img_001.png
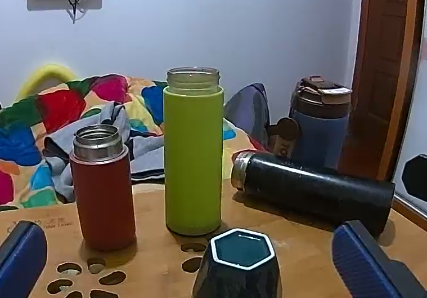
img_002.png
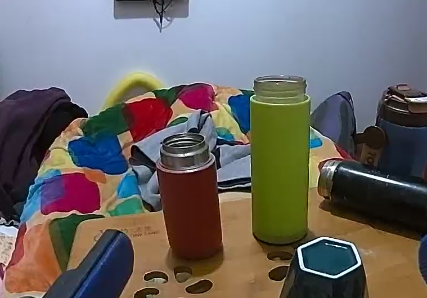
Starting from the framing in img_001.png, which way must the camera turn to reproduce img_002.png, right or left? left
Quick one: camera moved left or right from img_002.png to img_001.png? right
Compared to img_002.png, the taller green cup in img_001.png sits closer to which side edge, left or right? left
